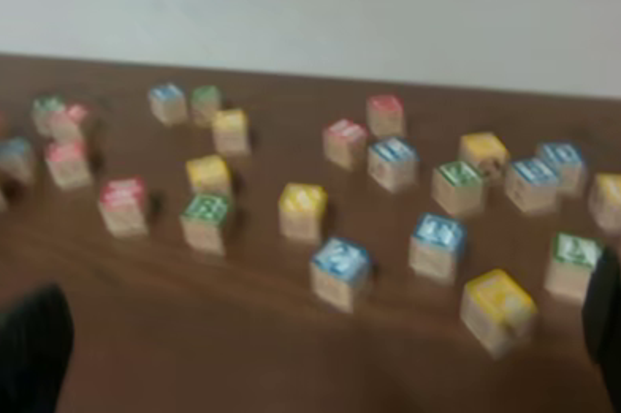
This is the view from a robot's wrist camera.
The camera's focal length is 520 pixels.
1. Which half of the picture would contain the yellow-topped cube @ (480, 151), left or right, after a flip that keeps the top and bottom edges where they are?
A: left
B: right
A
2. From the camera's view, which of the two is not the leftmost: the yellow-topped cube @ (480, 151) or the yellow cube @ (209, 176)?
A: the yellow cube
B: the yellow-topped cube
B
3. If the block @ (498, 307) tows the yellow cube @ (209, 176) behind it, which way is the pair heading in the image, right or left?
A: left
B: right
B
